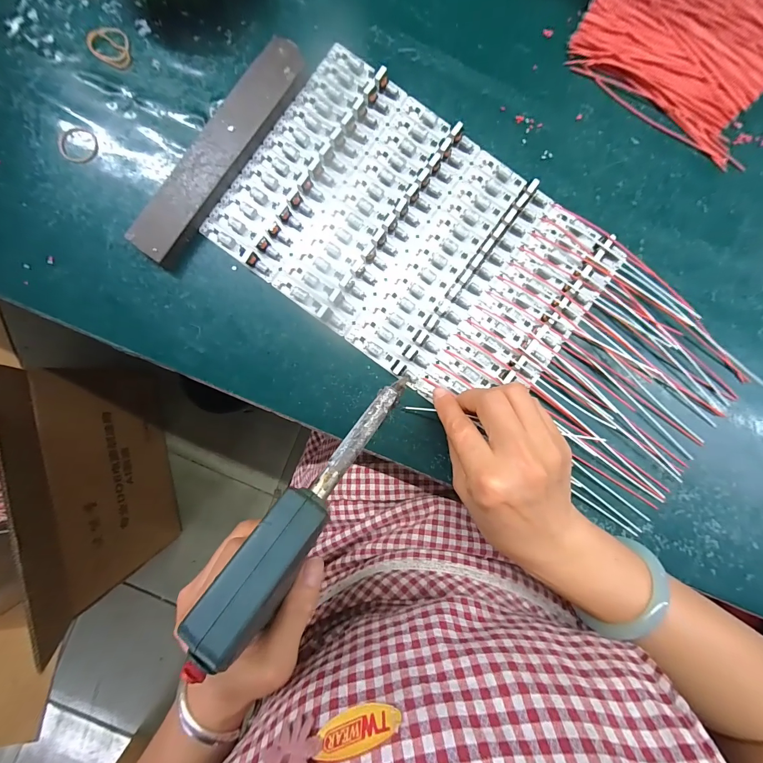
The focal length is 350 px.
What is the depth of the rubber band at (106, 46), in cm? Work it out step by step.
Edge pixels: (87, 48), (130, 48)
Real size ≈ 3.6 cm
Size in the image = 130 - 87 = 43 px
Depth = focal length × real size / size in the image = 350 × 3.6 / 43 = 29.3 cm
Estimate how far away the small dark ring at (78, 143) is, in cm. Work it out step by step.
Edge pixels: (57, 145), (99, 145)
Real size ≈ 3.4 cm
Size in the image = 99 - 57 = 42 px
Depth = focal length × real size / size in the image = 350 × 3.4 / 42 = 28.3 cm
